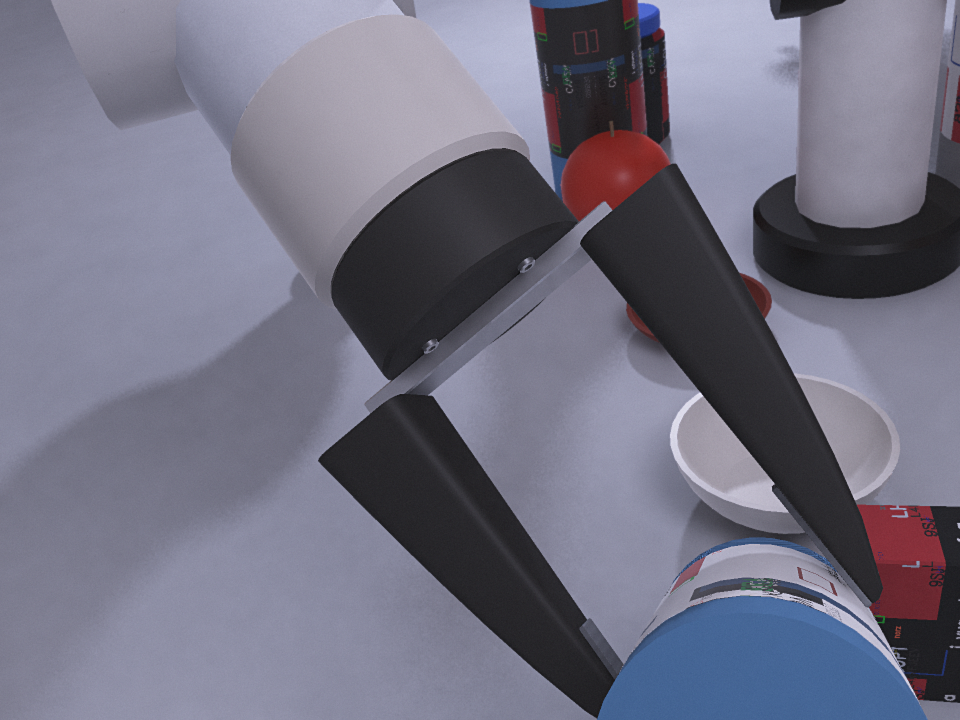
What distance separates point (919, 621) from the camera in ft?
0.939

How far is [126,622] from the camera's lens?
1.328 ft

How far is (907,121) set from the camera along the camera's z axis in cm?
48.1

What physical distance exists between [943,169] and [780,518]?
1.210 ft

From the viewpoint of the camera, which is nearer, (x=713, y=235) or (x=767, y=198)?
(x=713, y=235)

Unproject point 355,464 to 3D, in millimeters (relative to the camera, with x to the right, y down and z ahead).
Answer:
(-34, 28, 238)

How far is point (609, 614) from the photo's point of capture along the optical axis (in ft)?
1.187

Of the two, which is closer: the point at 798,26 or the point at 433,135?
the point at 433,135

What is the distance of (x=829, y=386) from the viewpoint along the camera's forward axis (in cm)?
40.6

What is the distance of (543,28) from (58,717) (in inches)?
20.05

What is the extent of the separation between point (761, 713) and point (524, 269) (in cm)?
12.2

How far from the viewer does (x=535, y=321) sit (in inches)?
22.07

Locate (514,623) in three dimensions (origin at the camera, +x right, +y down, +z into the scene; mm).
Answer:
(9, 68, 228)

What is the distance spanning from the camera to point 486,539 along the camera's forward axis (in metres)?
0.229

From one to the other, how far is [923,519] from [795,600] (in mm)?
148

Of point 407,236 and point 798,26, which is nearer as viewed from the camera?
point 407,236

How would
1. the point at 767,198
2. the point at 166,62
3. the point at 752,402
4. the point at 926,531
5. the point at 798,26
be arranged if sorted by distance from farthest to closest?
1. the point at 798,26
2. the point at 767,198
3. the point at 926,531
4. the point at 166,62
5. the point at 752,402

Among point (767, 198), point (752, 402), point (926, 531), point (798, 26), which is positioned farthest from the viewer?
point (798, 26)

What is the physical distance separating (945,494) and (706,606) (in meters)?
0.273

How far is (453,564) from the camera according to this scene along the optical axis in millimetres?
232

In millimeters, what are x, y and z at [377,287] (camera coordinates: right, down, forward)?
(-26, -18, 223)

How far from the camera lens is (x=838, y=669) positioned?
147 millimetres

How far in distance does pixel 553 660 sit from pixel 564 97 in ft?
1.627
